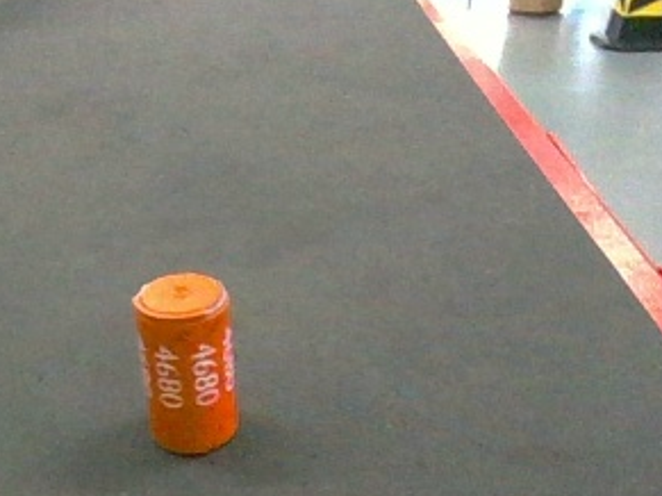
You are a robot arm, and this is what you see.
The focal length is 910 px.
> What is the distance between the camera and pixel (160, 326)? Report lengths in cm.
39.9 centimetres from the camera.
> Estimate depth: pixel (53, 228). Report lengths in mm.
About 679 millimetres from the camera.
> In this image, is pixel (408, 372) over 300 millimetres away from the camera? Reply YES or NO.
YES
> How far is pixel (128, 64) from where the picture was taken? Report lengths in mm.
It's about 1090 millimetres away.
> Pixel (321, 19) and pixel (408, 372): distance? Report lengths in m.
That's roughly 0.855 metres.
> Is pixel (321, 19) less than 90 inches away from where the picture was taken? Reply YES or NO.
YES
